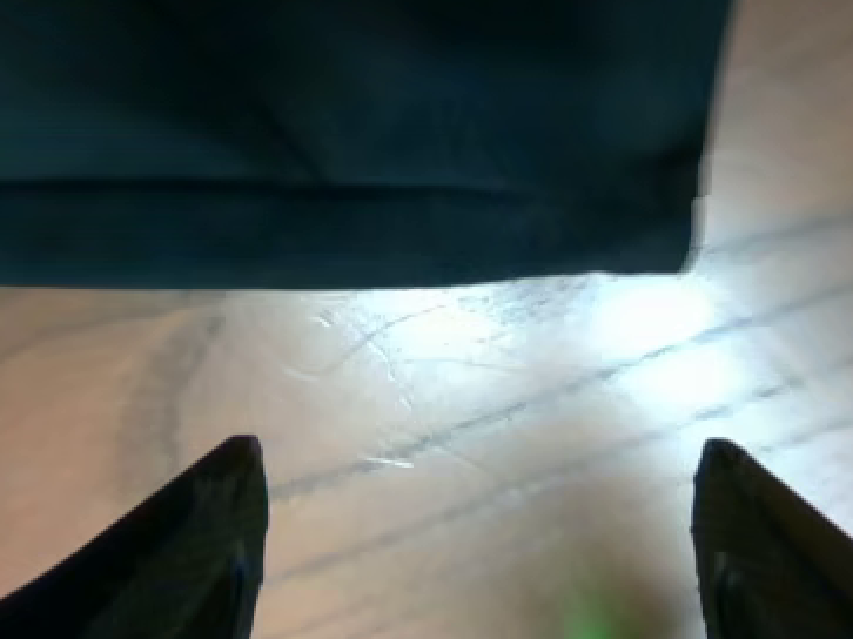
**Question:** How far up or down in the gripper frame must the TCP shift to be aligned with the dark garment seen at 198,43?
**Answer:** up: 0.048 m

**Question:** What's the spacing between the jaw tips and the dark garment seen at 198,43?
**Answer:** 0.077 m

